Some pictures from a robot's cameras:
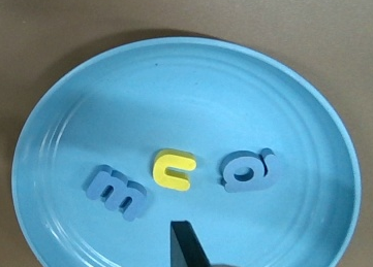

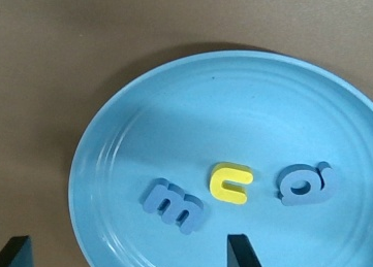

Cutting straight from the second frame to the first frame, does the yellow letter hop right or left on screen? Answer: Left.
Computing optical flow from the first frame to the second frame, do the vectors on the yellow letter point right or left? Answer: Right.
